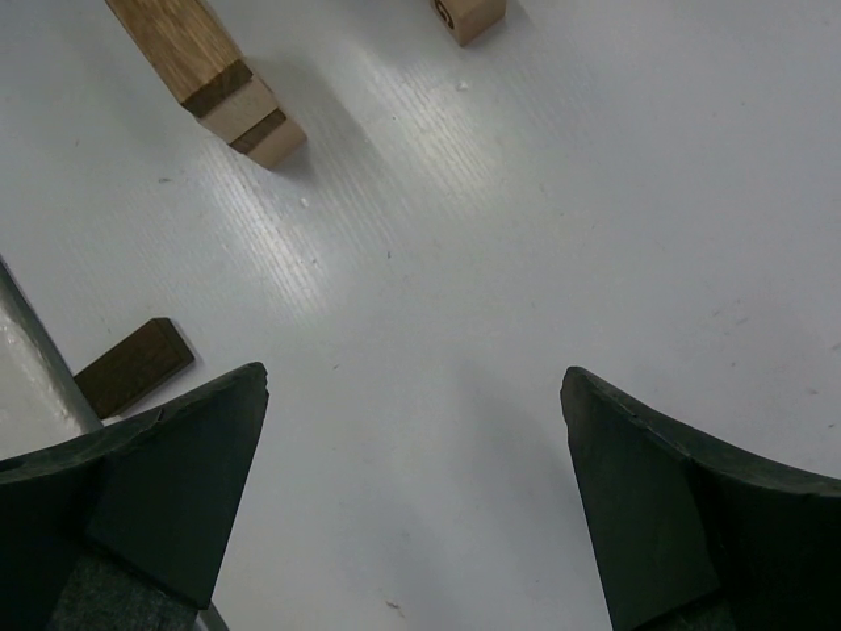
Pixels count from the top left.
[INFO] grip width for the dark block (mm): 32
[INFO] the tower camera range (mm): 199
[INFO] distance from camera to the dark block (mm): 283
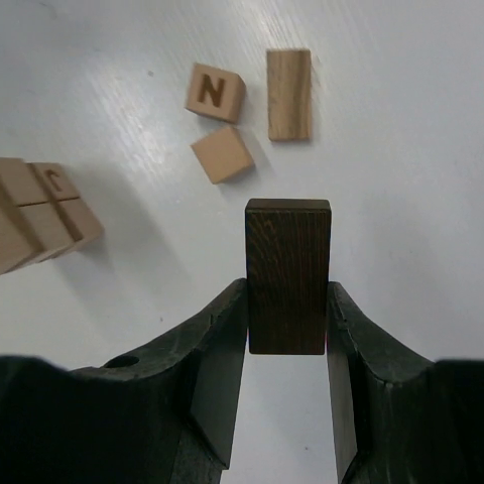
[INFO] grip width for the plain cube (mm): 32
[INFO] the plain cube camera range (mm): 263
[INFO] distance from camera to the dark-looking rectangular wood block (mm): 143
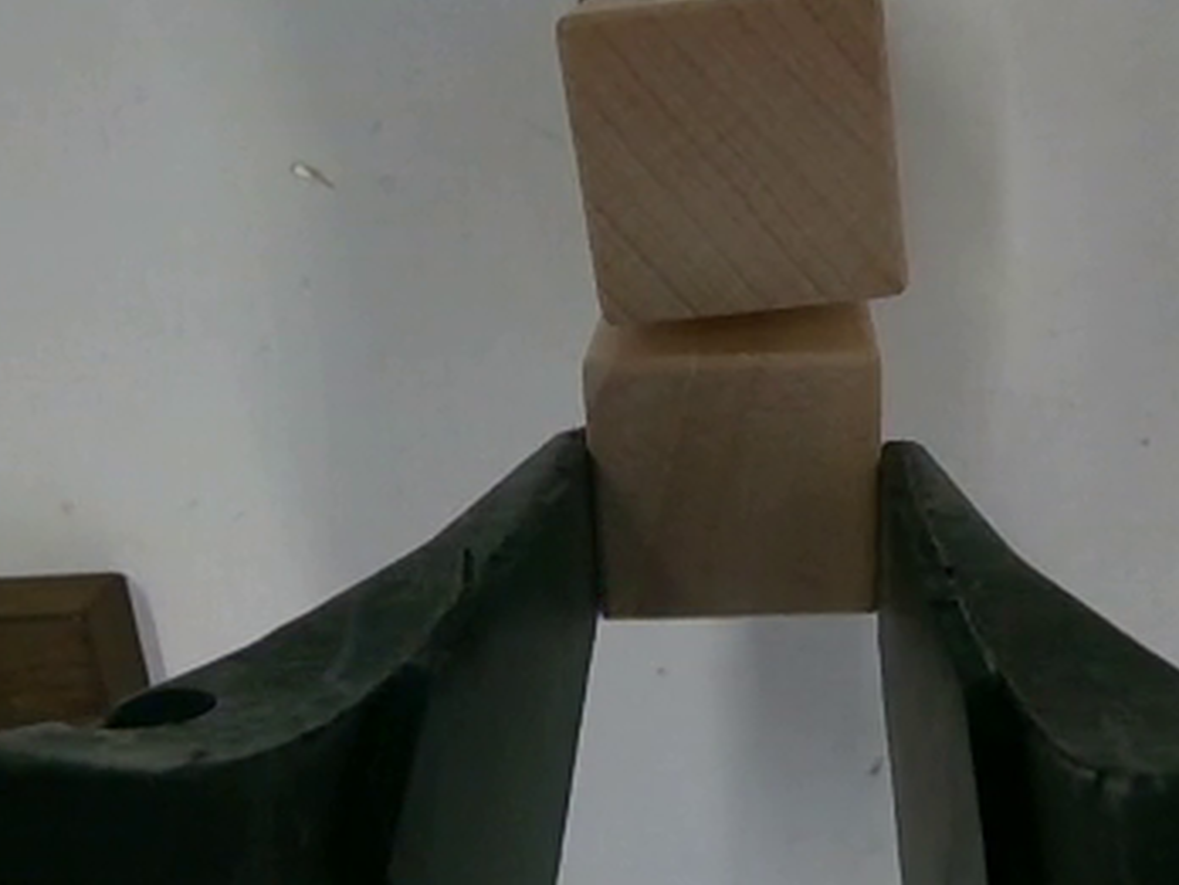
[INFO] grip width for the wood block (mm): 28
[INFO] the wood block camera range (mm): 132
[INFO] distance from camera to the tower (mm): 124
